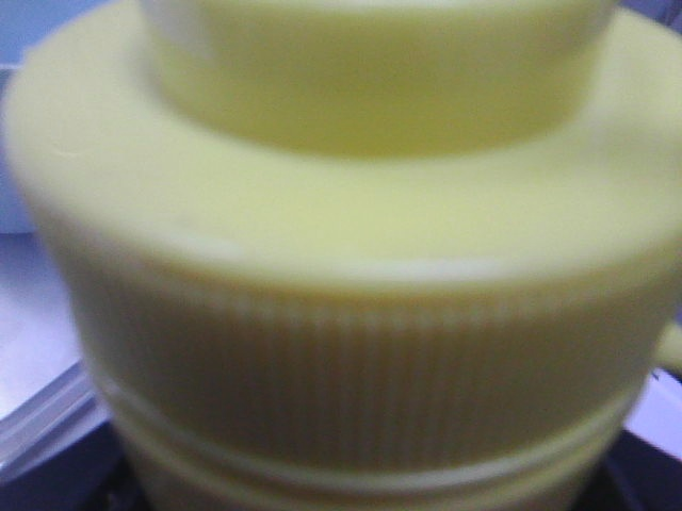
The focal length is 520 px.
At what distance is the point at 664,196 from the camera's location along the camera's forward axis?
0.278ft

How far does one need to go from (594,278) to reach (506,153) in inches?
1.22

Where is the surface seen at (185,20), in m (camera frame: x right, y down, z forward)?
(-0.033, -0.048, 0.114)

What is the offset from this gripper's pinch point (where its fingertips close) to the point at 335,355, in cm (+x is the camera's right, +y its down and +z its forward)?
(-0.3, -1.8, -5.2)

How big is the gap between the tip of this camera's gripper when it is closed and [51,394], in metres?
0.11

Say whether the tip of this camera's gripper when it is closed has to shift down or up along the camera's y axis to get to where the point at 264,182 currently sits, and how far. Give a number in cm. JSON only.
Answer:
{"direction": "up", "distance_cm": 4.2}

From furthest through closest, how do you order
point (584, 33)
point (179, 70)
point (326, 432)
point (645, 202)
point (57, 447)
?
point (57, 447), point (584, 33), point (179, 70), point (645, 202), point (326, 432)

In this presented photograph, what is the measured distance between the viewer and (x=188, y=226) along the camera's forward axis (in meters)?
0.07

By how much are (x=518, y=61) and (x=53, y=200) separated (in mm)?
98

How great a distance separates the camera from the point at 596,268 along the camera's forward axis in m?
0.07

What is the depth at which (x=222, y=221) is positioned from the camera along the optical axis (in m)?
0.08

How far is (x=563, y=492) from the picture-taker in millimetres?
63

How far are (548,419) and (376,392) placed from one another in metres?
0.02

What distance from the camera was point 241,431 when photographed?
0.272 ft

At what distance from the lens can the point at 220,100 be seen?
100 mm

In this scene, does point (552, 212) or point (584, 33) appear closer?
point (552, 212)

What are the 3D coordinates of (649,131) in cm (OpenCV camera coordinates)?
(5.8, -2.1, 9.9)

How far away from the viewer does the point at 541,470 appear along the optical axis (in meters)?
0.07

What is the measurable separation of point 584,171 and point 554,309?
32 mm

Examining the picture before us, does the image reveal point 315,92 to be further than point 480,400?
Yes

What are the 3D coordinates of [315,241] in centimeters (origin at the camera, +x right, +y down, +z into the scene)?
(-0.3, 0.0, 7.3)

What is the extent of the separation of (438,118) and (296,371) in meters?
0.06

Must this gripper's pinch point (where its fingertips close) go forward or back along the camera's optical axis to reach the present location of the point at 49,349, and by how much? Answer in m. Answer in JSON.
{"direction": "forward", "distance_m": 0.063}

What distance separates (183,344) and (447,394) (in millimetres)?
47

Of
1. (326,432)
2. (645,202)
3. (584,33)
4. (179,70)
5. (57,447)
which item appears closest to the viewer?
(326,432)

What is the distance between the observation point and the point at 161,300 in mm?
69

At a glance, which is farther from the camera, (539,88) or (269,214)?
(539,88)
